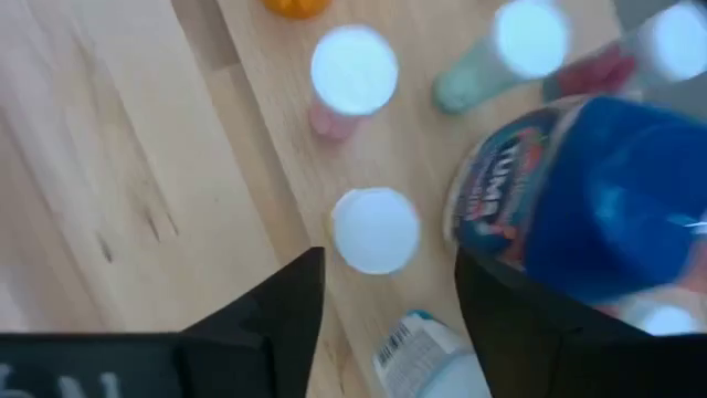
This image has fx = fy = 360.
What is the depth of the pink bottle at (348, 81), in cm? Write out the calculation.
Physical size ≈ 2.5 cm
Edge pixels: (312, 81), (395, 83)
Apparent size = √((395 − 312)² + (83 − 81)²) = 83 px
Depth = focal length × physical size / apparent size = 360 × 2.5 / 83 = 10.8 cm
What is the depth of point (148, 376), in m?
0.036
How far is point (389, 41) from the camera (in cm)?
17.2
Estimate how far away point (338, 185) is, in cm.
16.7
